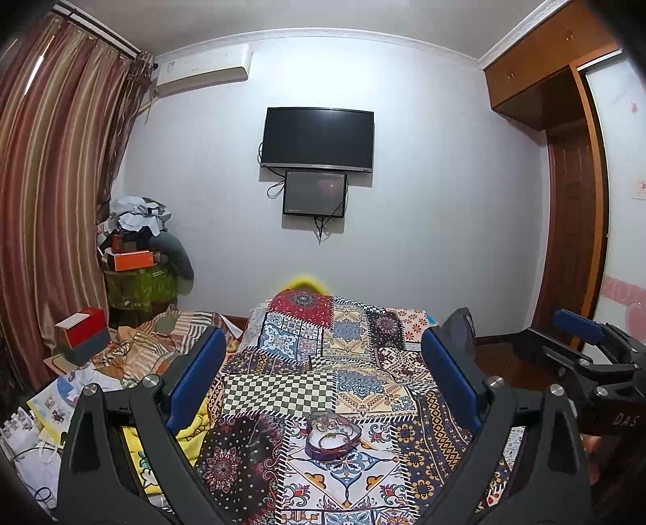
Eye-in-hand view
Tell me which of the heart-shaped purple jewelry box at column 332, row 440 and the patchwork bedspread at column 363, row 347 is more distant from the lens.
Answer:
patchwork bedspread
distance camera the TV at column 318, row 139
(Unit: m) Number only.
Answer:
1.48
Depth reading at point column 225, row 120 (m)? Number only.
Answer:
1.52
